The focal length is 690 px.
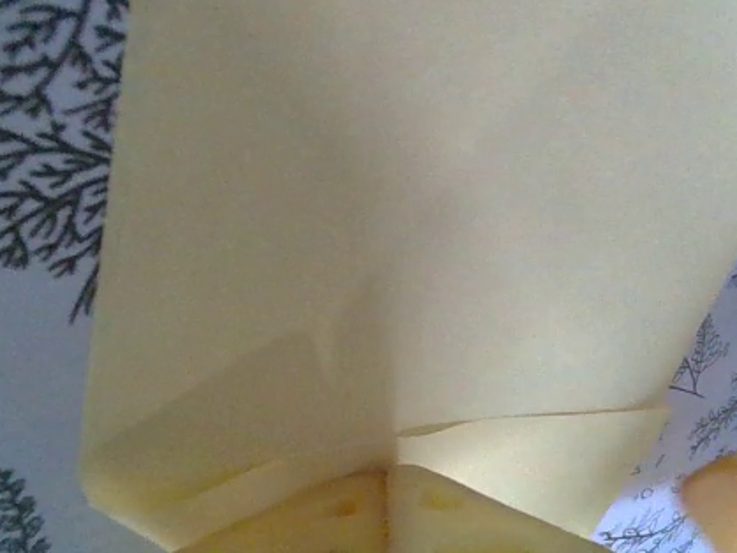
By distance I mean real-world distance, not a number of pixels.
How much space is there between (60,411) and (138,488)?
0.54 inches

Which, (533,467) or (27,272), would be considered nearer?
(27,272)

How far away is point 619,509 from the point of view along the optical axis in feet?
0.479

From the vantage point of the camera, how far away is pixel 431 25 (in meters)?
0.063

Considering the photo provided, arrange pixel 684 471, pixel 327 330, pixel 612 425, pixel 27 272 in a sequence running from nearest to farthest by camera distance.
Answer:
pixel 27 272 < pixel 327 330 < pixel 612 425 < pixel 684 471

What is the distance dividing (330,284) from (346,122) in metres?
0.017

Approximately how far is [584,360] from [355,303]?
0.048m

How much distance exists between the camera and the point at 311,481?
8.5 centimetres

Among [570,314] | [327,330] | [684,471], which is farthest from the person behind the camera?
[684,471]

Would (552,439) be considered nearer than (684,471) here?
Yes

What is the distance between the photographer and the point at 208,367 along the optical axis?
68 millimetres

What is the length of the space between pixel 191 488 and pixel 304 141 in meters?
0.039

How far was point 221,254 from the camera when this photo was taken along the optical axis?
0.063m

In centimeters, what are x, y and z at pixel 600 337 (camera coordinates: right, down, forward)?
(3.5, 0.9, 10.5)

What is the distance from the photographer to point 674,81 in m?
0.085

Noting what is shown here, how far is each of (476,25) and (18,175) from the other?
4.3 cm

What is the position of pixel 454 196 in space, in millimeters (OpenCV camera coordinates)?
(9, -9, 75)

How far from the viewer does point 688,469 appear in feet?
0.520

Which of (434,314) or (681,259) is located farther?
(681,259)

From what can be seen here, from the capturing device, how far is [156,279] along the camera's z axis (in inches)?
2.38

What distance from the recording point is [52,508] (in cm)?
6.6

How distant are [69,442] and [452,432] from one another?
0.051 metres

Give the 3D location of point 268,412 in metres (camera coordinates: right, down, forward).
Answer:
(-0.011, 0.015, 0.076)
